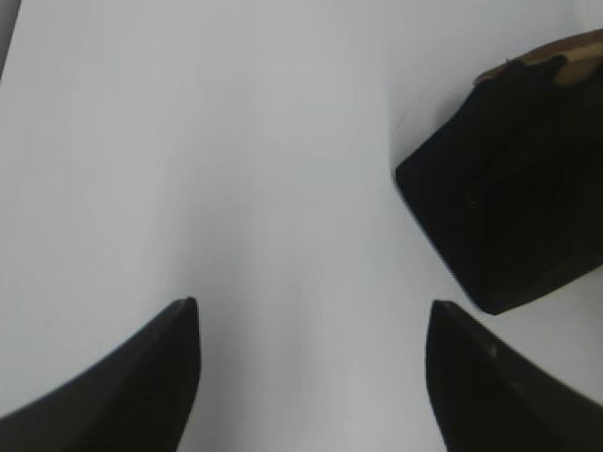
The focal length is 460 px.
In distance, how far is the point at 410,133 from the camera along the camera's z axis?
457 mm

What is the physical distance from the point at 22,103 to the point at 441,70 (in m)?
0.432

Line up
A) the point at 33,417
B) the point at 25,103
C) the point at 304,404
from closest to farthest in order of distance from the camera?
the point at 33,417 → the point at 304,404 → the point at 25,103

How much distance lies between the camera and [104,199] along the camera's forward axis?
443 mm

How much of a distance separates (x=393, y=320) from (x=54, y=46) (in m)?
0.451

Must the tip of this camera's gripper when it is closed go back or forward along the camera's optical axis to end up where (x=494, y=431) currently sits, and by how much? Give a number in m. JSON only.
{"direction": "back", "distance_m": 0.040}

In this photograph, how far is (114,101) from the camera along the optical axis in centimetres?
47.9

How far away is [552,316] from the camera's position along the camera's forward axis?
397 mm

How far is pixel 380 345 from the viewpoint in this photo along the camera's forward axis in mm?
392

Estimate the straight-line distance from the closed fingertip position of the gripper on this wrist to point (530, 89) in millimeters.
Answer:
213

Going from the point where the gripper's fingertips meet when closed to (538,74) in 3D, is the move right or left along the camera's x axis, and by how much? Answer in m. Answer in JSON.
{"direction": "right", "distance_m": 0.127}

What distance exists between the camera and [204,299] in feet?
1.344

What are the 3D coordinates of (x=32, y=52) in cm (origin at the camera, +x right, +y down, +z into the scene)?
(-28.9, -17.0, 50.2)

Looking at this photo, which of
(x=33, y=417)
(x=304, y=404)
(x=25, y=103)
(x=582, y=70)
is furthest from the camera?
(x=25, y=103)

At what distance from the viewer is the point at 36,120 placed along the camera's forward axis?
47.4cm

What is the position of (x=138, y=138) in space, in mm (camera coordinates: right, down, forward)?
(-163, -72, 464)

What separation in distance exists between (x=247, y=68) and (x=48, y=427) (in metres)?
0.459

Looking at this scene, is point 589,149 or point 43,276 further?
point 43,276

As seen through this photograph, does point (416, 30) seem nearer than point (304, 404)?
No

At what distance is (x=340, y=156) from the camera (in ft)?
1.481

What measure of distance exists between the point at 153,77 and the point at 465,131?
1.080ft

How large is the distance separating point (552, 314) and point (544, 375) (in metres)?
0.364

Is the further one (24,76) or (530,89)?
(24,76)

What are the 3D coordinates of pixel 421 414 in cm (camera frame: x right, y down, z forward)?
(9.6, 16.3, 37.3)

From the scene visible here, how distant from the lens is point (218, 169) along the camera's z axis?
45.1 centimetres

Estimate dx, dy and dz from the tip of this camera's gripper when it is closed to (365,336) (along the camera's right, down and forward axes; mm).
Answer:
(52, 76, 274)

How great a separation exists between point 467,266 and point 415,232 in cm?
5.6
